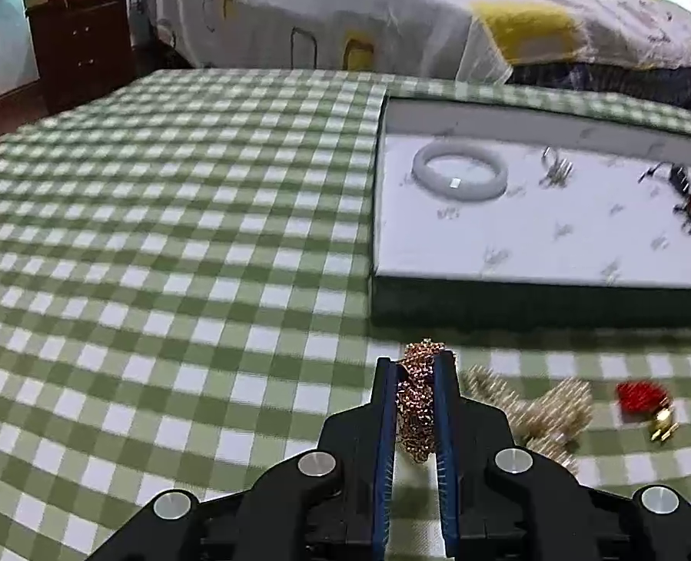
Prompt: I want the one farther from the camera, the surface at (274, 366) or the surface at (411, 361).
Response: surface at (274, 366)

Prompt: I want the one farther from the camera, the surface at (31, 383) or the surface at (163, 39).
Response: surface at (163, 39)

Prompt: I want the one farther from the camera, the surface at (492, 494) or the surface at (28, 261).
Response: surface at (28, 261)

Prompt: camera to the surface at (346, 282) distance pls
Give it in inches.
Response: 9.9

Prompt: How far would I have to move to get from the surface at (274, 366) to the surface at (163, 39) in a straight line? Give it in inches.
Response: 74.2

